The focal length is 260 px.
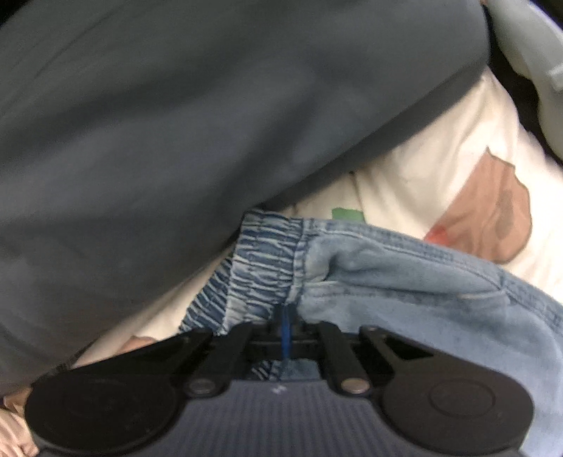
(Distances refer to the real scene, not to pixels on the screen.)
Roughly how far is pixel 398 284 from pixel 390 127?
96mm

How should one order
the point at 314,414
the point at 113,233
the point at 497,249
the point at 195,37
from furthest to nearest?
the point at 497,249 > the point at 113,233 > the point at 195,37 > the point at 314,414

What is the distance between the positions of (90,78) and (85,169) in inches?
1.66

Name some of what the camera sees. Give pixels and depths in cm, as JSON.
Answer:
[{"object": "elastic waistband", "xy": [267, 253], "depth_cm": 14.4}, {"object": "dark grey cloth", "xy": [175, 123], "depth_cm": 9.9}]

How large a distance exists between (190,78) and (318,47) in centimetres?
6.1

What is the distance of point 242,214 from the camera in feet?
0.48

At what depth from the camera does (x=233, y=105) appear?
104 mm

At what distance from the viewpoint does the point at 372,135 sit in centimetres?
14.1

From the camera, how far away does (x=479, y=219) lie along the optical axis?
16.0 centimetres

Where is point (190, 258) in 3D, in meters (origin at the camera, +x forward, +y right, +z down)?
(0.156, -0.055, 0.014)

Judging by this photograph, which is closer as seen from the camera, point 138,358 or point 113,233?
point 138,358

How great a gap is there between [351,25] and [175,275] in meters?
0.18

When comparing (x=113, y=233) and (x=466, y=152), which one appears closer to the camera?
(x=113, y=233)

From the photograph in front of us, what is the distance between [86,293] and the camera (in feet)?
0.43

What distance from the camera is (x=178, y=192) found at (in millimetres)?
119

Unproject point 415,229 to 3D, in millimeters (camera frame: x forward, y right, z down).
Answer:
(182, 109, -6)

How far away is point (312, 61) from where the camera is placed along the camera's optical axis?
0.329 feet

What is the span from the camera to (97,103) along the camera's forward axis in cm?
7.7
